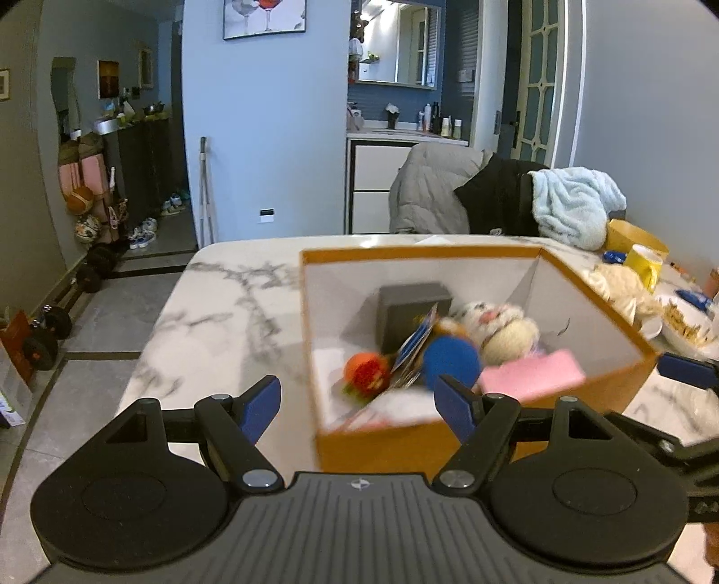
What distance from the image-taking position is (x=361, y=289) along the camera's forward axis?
337 mm

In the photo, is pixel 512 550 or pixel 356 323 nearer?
pixel 512 550

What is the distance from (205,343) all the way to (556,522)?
36.0 centimetres

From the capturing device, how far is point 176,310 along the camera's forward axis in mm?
381

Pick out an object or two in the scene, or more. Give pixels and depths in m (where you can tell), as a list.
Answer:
- blue ball (452,360)
- marble table (225,315): 0.382 m
- yellow mug (645,265)
- dark grey case (411,306): 0.312 m
- orange box (387,449): 0.152 m
- orange-red toy (366,373): 0.269 m

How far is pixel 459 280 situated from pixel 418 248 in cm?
5.9

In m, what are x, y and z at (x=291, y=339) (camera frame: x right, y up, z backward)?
(-0.076, -0.040, -0.354)

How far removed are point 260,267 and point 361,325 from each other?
0.21 m

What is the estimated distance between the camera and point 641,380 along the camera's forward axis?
200 millimetres

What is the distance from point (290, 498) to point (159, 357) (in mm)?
330

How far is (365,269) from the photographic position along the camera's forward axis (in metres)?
0.33

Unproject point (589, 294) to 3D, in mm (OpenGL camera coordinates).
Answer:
(230, 8, -280)

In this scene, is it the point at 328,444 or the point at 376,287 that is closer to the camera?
the point at 328,444

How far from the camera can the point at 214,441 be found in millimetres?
71

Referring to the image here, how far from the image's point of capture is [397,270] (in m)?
0.33

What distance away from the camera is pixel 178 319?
36.7cm

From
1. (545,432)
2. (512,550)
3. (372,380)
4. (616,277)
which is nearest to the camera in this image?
(512,550)

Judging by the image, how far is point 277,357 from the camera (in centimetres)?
33.0
